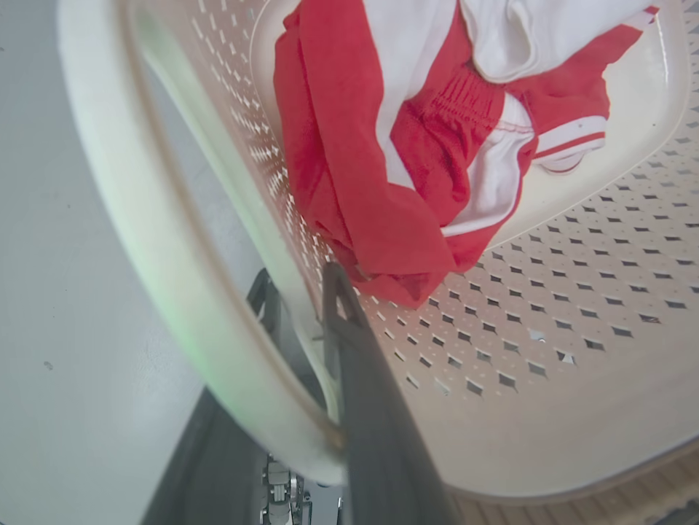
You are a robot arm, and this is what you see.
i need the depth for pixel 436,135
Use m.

It's 0.185 m away.

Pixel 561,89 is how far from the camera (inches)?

That's 7.7 in.

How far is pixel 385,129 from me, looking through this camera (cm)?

Pixel 385,129 sits about 16.5 cm away.

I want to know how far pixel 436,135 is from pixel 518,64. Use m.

They're about 0.045 m apart.

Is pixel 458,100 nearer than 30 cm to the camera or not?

yes

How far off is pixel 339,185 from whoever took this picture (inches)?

About 6.7 in from the camera.

